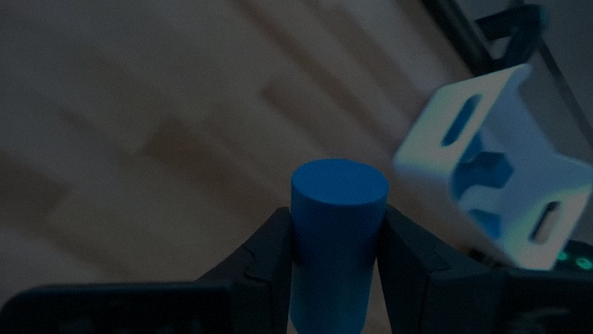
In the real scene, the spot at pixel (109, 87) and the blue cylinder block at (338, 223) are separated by 20.5 centimetres, point to point.
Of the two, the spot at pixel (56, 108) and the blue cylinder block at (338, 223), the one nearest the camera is the blue cylinder block at (338, 223).
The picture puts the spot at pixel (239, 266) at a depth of 6.5 centimetres.
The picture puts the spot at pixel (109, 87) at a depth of 20.8 centimetres.
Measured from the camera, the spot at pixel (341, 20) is 27.5 centimetres away.
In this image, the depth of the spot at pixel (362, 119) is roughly 29.9 centimetres.
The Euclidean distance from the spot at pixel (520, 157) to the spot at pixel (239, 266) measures 42.8 centimetres.
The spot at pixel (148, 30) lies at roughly 21.3 centimetres from the camera.
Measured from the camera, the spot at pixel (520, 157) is 37.8 centimetres away.
